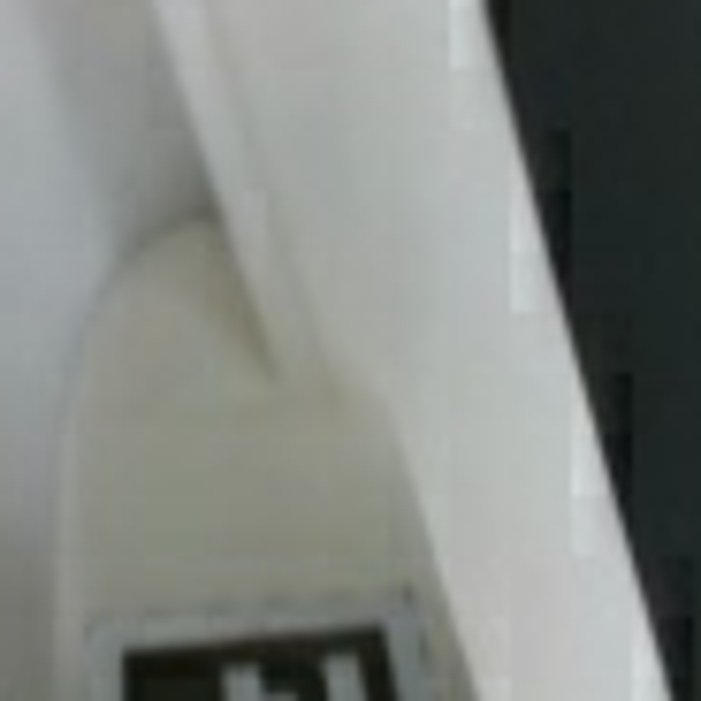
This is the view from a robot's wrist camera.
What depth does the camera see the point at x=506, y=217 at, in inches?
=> 4.5 in
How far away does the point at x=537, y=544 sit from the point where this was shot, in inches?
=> 4.8 in
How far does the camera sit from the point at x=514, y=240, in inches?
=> 4.5 in
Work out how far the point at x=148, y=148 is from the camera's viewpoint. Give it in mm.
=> 133 mm
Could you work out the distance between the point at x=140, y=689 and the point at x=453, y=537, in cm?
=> 4.7 cm
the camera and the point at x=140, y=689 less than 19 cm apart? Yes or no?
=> Yes
